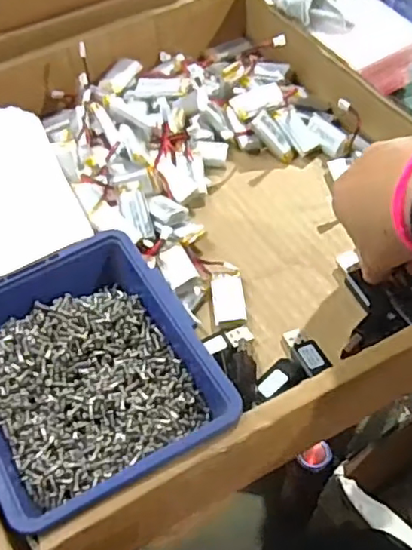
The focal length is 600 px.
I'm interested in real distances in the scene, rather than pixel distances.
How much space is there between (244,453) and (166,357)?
0.068 meters

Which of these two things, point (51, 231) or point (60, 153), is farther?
point (60, 153)

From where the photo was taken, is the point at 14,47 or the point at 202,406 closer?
the point at 202,406

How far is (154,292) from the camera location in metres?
0.332

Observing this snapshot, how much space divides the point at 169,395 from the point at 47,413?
0.219 ft

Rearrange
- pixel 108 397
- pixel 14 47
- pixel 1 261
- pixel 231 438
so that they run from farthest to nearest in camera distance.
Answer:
pixel 14 47, pixel 1 261, pixel 108 397, pixel 231 438

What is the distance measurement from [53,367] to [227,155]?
235 mm

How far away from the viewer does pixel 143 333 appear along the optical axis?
33.5 cm

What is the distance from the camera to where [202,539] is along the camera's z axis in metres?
0.988

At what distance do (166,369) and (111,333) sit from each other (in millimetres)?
43

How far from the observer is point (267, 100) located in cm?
48.2

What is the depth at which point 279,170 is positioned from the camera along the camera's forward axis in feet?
1.559

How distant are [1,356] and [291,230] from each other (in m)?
0.223

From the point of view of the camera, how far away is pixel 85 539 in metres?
0.267

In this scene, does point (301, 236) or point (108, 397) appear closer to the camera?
point (108, 397)

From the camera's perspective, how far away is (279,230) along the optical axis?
0.441 m

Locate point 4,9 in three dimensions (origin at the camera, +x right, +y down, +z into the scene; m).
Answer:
(-0.167, -0.218, 0.511)

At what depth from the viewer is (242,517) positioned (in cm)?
100.2

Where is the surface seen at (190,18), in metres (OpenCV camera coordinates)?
(-0.014, -0.221, 0.546)

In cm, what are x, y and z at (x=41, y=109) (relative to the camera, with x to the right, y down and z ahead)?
(-14.1, -13.9, 51.9)

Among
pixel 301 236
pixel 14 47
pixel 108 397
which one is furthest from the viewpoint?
pixel 14 47

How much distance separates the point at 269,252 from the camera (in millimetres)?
428

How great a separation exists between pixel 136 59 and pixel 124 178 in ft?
0.483
